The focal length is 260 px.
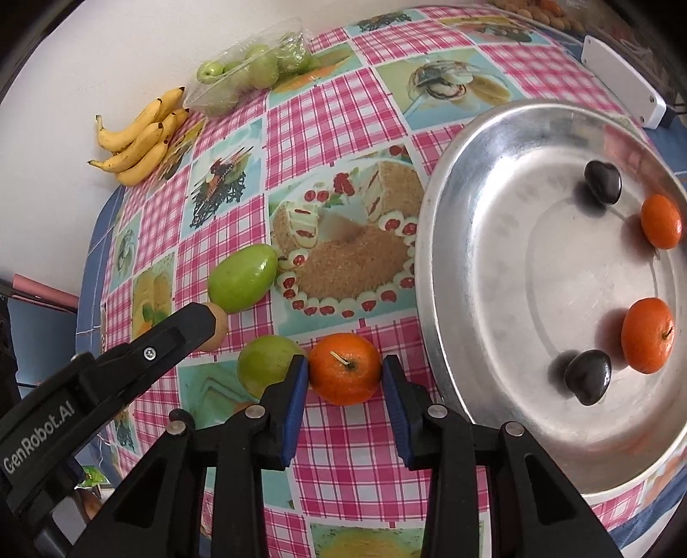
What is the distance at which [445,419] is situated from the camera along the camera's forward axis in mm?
72

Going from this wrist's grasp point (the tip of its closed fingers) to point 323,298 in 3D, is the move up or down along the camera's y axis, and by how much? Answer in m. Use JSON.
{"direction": "up", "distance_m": 0.035}

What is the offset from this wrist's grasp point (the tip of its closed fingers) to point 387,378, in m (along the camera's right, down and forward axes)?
(0.018, -0.001, -0.023)

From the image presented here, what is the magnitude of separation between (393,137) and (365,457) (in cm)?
21.4

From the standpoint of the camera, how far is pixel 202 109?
247mm

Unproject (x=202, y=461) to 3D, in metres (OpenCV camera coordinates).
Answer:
(-0.044, 0.052, 0.062)

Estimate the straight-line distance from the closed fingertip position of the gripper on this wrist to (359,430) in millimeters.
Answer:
42

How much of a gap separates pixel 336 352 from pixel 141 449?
318 millimetres

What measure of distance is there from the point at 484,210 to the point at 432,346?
0.087m

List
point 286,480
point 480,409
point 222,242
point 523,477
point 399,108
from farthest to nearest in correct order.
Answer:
point 222,242
point 399,108
point 286,480
point 480,409
point 523,477

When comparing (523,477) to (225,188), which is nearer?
(523,477)

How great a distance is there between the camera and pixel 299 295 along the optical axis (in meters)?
0.170

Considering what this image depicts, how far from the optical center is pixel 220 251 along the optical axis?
0.209 metres

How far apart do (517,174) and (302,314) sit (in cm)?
16.5

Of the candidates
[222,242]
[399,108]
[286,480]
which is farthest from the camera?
[222,242]

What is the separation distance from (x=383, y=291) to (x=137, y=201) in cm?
46.1

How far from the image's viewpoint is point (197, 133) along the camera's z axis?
0.304 meters

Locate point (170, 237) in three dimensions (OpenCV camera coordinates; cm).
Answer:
(-19.9, -6.7, 25.3)

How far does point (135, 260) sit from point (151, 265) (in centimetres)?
7.1

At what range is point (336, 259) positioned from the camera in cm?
16.5

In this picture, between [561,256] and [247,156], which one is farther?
[247,156]

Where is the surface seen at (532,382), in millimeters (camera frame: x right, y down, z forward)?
(99, 46, 106)

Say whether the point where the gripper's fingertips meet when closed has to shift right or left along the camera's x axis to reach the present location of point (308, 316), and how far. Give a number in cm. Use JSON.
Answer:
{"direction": "left", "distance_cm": 2.2}

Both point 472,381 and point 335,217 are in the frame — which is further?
point 335,217

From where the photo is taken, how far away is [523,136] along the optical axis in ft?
0.370

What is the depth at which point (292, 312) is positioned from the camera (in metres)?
0.170

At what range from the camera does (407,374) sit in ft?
0.438
